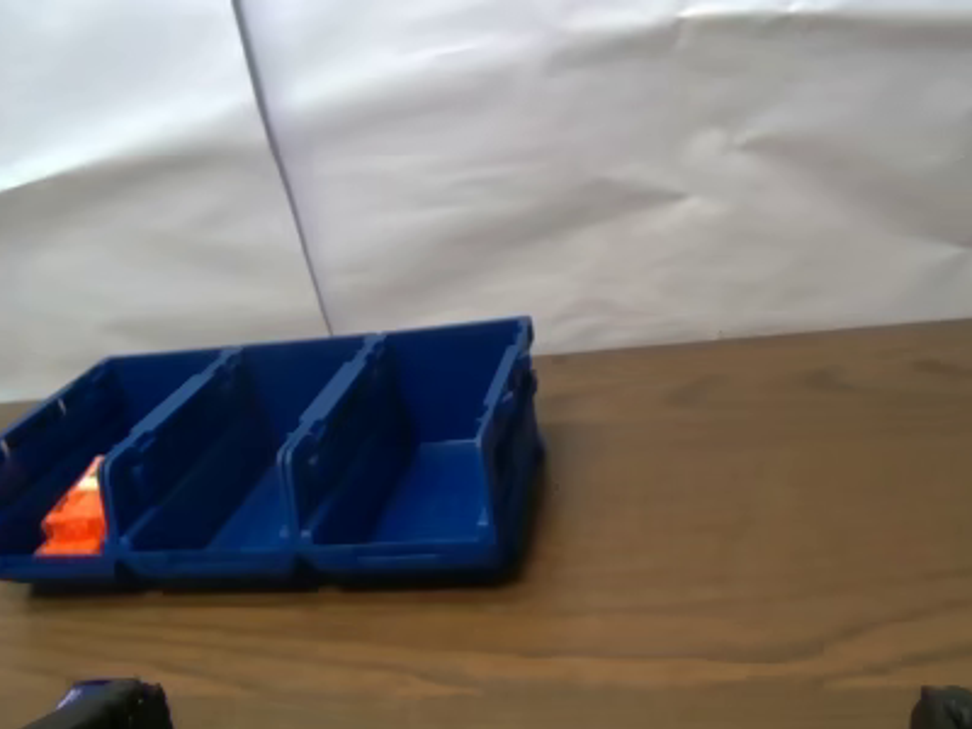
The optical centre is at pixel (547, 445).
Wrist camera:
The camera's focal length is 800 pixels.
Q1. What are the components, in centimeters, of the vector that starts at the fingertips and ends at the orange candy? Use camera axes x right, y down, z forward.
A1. -25.4, 0.9, 32.4

